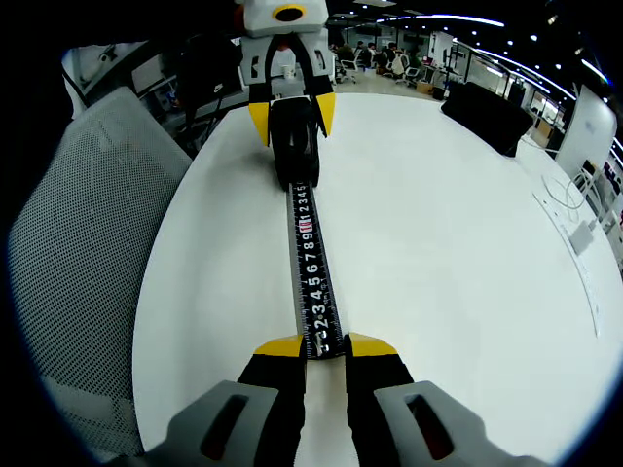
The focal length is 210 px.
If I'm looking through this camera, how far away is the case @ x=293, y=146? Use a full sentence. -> In this image, the depth of the case @ x=293, y=146 is roughly 17.2 cm.
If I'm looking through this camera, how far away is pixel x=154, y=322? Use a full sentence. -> In this image, the depth of pixel x=154, y=322 is roughly 12.6 cm.
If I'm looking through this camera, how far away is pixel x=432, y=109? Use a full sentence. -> In this image, the depth of pixel x=432, y=109 is roughly 41.2 cm.
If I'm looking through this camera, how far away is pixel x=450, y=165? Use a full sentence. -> In this image, the depth of pixel x=450, y=165 is roughly 23.9 cm.
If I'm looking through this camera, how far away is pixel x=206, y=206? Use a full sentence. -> In this image, the depth of pixel x=206, y=206 is roughly 20.7 cm.
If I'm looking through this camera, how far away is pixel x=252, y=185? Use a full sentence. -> In this image, the depth of pixel x=252, y=185 is roughly 22.3 cm.
